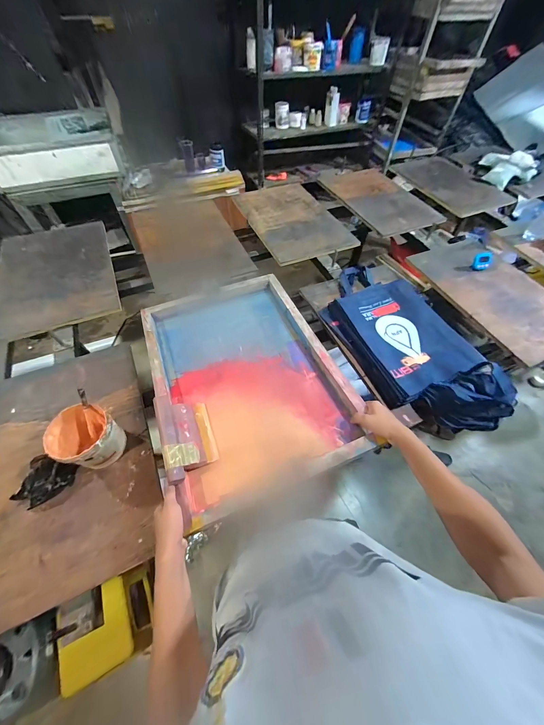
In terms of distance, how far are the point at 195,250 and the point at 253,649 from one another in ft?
4.13

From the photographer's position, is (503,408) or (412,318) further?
(412,318)

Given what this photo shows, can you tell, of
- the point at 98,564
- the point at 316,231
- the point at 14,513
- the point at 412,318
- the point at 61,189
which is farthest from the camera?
the point at 61,189

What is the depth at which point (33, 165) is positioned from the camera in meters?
1.65

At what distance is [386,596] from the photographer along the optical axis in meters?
0.26

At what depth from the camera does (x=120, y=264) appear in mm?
2205

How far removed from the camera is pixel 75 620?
517mm

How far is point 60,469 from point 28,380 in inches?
12.92

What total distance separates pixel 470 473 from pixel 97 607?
6.019 feet

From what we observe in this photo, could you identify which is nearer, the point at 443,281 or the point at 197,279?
the point at 197,279

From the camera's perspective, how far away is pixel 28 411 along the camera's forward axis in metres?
0.74

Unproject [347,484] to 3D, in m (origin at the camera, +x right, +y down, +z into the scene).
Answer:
(0.423, 0.685, 1.504)

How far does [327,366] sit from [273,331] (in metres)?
0.22

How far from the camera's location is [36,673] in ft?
3.10

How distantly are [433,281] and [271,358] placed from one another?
1.18 meters

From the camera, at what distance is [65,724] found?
40.10 inches

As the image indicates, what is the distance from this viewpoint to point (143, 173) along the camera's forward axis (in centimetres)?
203.1

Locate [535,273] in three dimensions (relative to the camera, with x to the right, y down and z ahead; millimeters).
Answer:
(1285, -435, 1311)

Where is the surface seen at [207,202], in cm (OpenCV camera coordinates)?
(-31.4, -77.8, 131.1)

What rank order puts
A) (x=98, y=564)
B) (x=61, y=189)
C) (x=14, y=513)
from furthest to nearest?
1. (x=61, y=189)
2. (x=14, y=513)
3. (x=98, y=564)

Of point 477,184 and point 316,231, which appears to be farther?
point 477,184

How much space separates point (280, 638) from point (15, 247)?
1.64 m

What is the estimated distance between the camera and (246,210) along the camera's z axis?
136.7 cm
